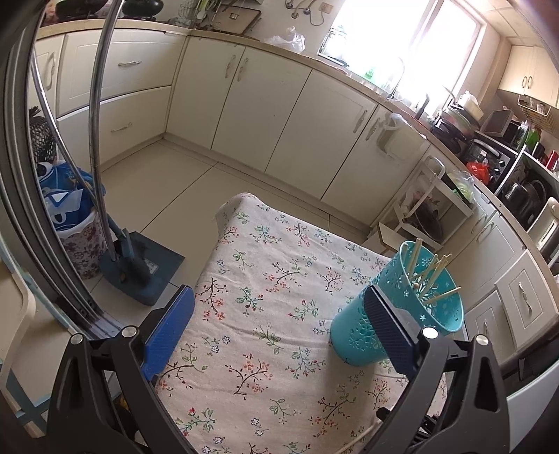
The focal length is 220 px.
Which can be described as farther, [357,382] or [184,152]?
[184,152]

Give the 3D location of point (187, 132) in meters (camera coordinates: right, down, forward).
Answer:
(-0.575, -0.603, 1.186)

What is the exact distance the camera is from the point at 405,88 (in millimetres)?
1167

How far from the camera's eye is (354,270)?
404 mm

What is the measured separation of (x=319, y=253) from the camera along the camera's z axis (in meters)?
0.40

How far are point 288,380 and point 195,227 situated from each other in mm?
791

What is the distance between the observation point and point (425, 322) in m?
0.15

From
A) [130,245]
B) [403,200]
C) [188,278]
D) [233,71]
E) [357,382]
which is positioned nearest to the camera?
[357,382]

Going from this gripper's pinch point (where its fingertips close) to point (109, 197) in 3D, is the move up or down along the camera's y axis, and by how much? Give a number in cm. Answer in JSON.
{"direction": "up", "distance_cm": 17.8}

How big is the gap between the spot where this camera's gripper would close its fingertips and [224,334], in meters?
0.15

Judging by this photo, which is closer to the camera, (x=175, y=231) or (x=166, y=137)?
(x=175, y=231)

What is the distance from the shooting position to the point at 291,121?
103.9 centimetres

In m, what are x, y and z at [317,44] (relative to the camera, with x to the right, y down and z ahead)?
(0.280, -1.321, 1.114)

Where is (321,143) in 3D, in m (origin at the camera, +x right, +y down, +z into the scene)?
(0.234, -0.450, 1.079)

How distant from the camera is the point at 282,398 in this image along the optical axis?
0.626 ft

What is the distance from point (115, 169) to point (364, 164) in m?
1.39

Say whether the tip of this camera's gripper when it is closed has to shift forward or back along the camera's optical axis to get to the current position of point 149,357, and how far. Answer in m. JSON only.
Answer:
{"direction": "back", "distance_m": 0.073}

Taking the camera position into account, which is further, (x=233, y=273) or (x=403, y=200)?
(x=403, y=200)

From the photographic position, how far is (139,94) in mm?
773

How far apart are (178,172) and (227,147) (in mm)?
333

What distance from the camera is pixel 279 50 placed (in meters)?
0.80

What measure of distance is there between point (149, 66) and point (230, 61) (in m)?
0.44

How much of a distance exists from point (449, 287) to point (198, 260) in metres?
0.79

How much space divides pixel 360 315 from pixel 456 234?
3.767 ft

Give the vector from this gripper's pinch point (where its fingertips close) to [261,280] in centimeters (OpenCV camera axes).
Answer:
(-2.4, 4.2, 17.5)

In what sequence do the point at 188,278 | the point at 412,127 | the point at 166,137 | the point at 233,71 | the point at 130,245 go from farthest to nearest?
the point at 166,137 > the point at 233,71 > the point at 412,127 > the point at 188,278 > the point at 130,245

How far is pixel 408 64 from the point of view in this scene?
3.412 ft
